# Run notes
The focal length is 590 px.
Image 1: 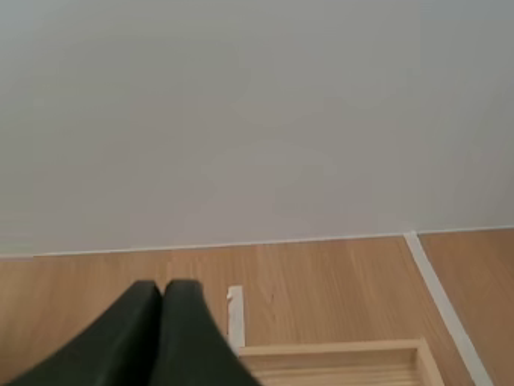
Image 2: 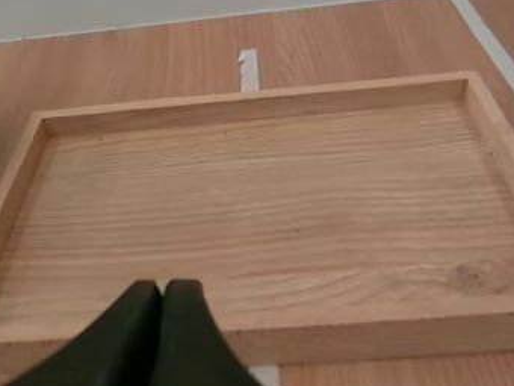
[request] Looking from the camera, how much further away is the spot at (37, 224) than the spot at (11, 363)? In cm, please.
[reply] About 6.0 centimeters
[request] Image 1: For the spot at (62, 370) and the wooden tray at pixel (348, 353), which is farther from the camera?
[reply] The wooden tray at pixel (348, 353)
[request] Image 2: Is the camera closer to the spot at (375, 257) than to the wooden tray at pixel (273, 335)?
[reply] No
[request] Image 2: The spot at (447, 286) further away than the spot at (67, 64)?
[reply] No
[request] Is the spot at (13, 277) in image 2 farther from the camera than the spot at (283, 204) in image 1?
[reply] No
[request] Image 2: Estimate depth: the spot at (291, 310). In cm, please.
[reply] About 24.3 centimeters
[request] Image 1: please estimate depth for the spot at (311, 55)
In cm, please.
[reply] About 45.2 centimeters
